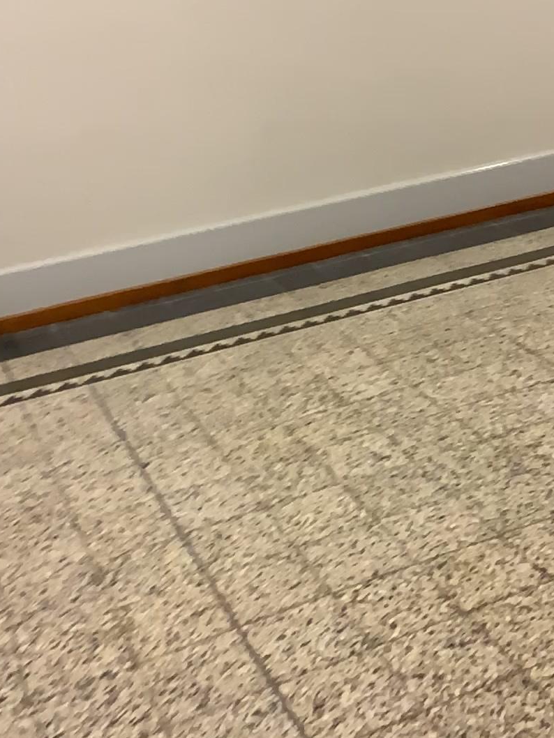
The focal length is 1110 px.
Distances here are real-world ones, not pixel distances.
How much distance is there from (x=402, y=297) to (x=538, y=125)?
1291 millimetres

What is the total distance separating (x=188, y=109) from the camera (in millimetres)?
4047

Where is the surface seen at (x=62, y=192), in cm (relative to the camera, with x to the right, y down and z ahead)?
(-76, -62, 399)

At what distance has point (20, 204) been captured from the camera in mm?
3951

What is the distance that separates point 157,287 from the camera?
4.19m

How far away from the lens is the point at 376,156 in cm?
439

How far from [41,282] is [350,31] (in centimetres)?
148

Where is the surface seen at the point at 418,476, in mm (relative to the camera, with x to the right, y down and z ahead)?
(344, 259, 2698)

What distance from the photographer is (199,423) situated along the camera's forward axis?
3109 mm

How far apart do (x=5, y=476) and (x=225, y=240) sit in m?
1.56

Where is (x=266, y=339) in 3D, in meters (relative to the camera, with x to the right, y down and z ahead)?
(-0.03, -0.10, 3.61)

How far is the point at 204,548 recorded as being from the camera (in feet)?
8.27

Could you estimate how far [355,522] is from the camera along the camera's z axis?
2.54 metres

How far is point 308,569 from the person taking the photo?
7.84ft

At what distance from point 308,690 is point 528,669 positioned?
399 mm

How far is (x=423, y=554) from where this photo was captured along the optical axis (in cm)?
239
